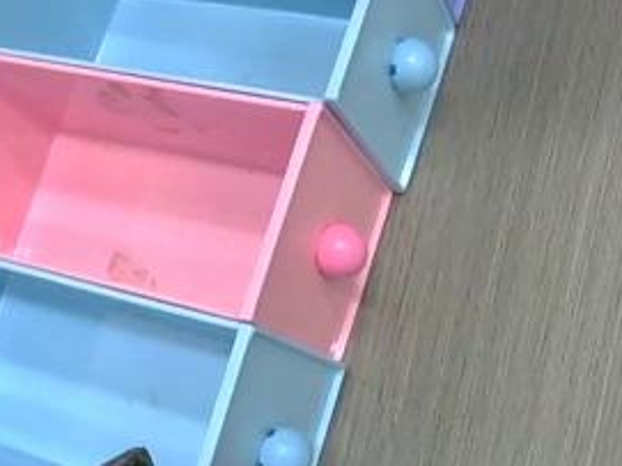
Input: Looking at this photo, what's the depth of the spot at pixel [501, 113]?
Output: 35.8 cm
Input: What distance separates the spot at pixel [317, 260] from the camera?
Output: 31.4 cm
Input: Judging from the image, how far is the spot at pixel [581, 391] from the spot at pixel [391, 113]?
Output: 12.3 cm
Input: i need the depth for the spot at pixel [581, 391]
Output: 30.6 cm
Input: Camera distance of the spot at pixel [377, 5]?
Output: 31.4 cm
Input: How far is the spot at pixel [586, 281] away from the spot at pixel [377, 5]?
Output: 12.0 cm
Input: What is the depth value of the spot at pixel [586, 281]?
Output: 32.0 cm
